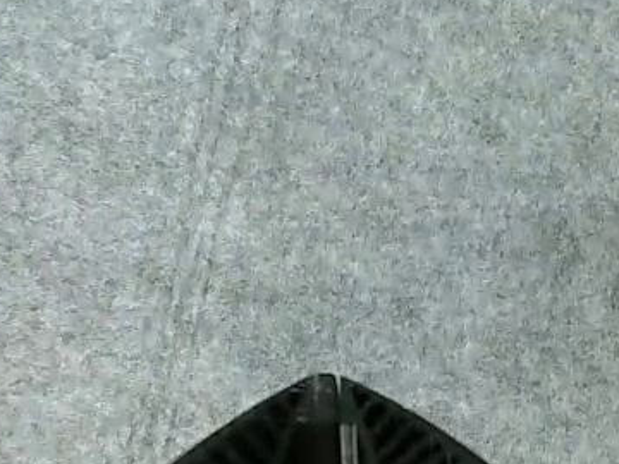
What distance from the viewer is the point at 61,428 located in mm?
280

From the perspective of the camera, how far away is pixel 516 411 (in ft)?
0.867

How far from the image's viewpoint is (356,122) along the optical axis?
27.5cm

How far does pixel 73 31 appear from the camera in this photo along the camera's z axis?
28.6 cm

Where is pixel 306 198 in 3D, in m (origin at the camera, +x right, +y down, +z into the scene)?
(-0.001, -0.012, 0.275)

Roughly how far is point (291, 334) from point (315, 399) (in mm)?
148

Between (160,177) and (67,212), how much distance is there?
0.114 feet

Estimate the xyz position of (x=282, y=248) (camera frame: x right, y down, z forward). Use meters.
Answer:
(-0.009, 0.006, 0.275)

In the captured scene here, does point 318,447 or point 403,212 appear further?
point 403,212

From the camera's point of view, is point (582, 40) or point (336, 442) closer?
point (336, 442)

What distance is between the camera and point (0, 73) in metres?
0.288

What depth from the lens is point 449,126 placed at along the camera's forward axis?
0.272 metres

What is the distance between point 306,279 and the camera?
0.274 meters

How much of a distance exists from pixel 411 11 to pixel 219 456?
0.204 metres

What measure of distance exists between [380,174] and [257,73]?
0.056 metres

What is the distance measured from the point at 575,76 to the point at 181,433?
18.5 cm

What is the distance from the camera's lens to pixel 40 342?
28.2cm

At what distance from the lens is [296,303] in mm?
273

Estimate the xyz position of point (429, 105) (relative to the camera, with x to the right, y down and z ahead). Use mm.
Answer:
(42, -44, 273)

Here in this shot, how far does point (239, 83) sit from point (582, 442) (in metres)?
0.172

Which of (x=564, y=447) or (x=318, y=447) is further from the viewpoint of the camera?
(x=564, y=447)
